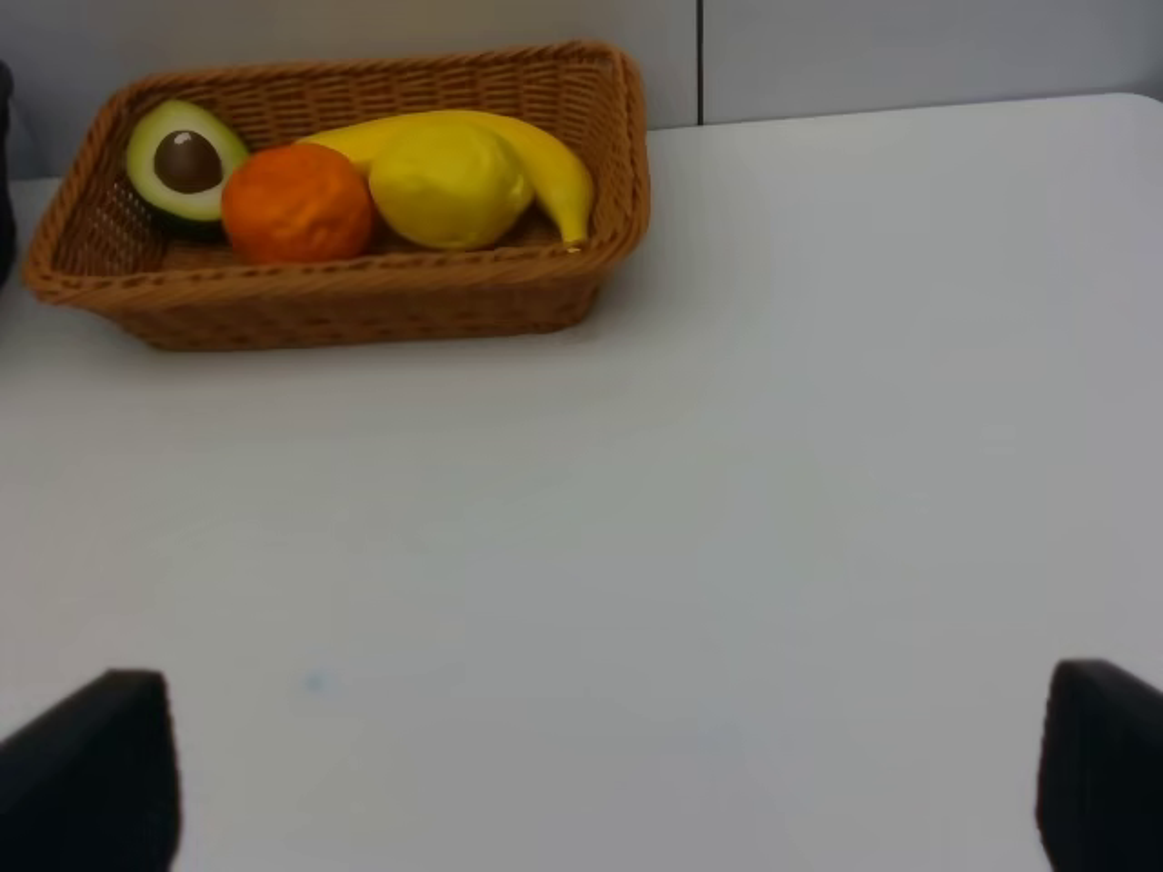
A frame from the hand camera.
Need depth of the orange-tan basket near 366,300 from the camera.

51.4 cm.

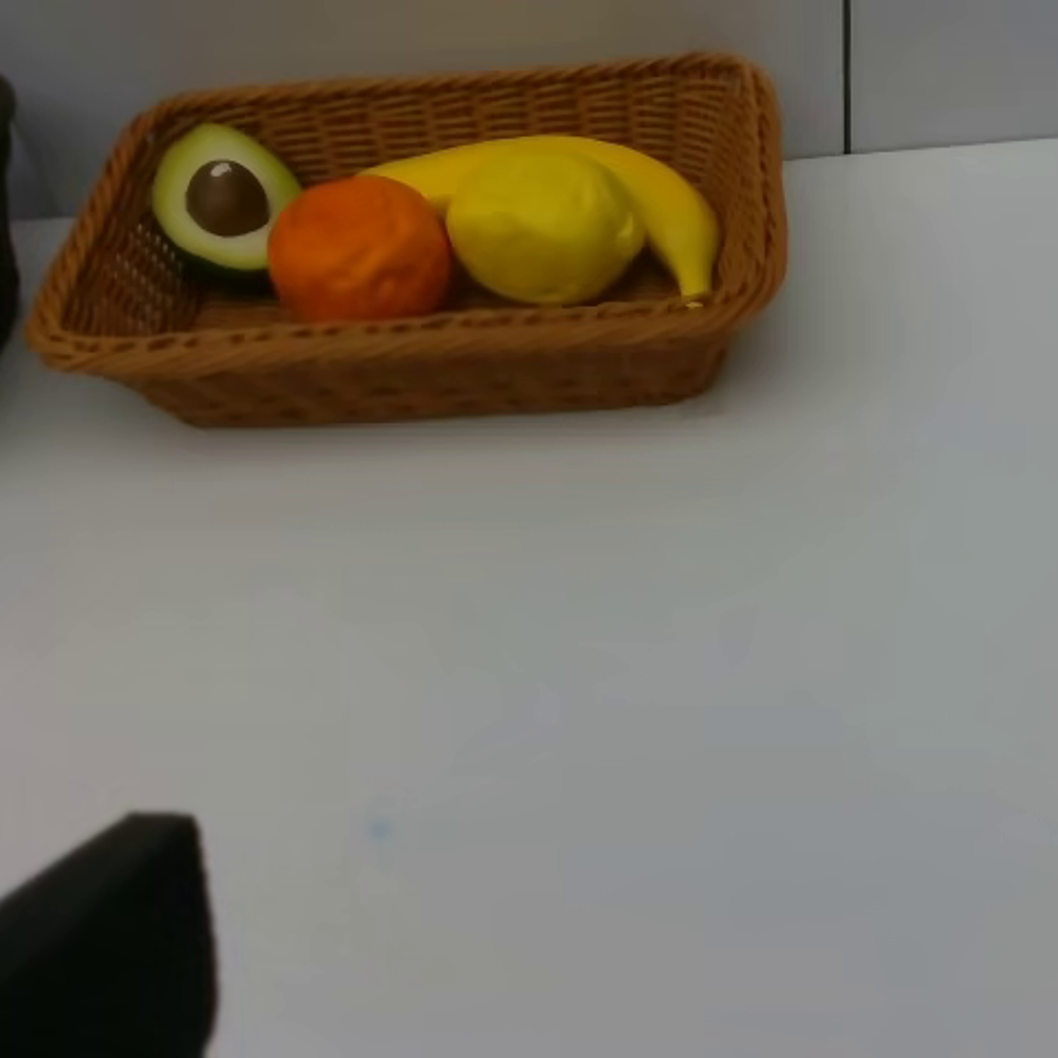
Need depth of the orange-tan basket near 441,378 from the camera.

52.6 cm.

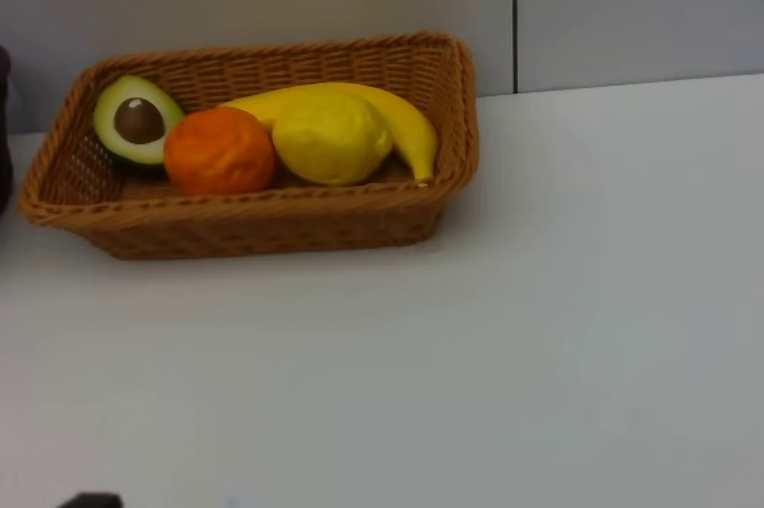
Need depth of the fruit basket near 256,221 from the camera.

50.6 cm.

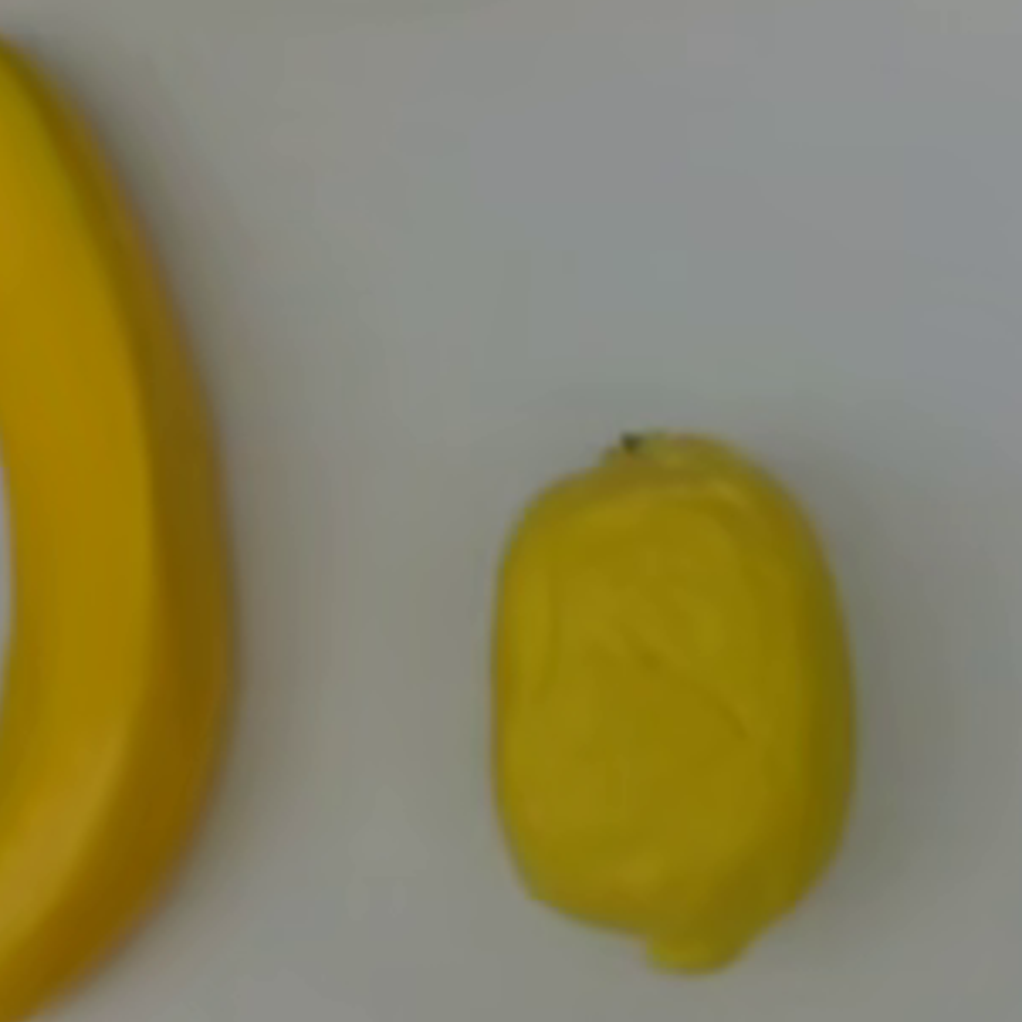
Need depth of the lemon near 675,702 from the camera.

30.7 cm.

